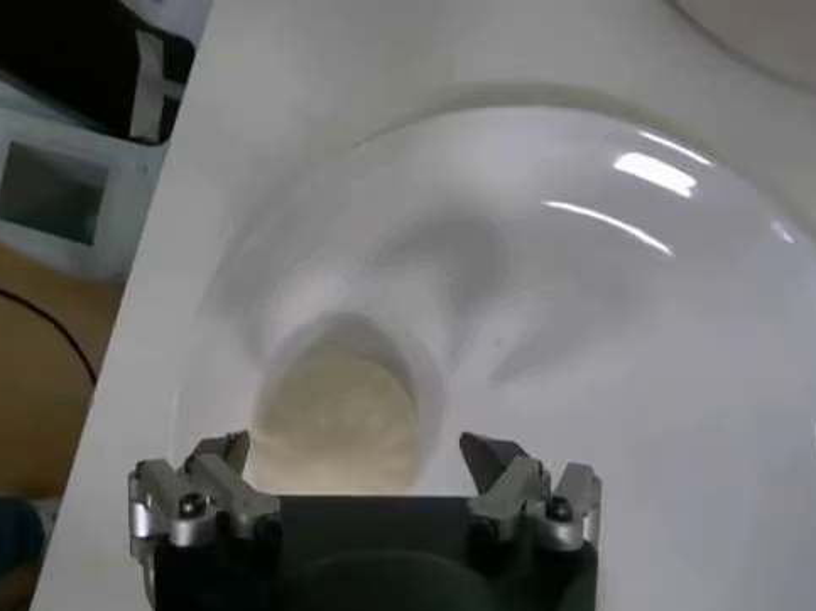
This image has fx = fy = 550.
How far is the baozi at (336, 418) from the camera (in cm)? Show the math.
Actual size ≈ 7.7 cm
Opposite edges: (252, 418), (419, 418)
Size in the image = 419 - 252 = 167 px
Depth = focal length × actual size / size in the image = 550 × 7.7 / 167 = 25.4 cm
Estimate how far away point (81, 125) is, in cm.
81.5
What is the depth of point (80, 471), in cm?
28.4
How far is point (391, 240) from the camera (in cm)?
26.8
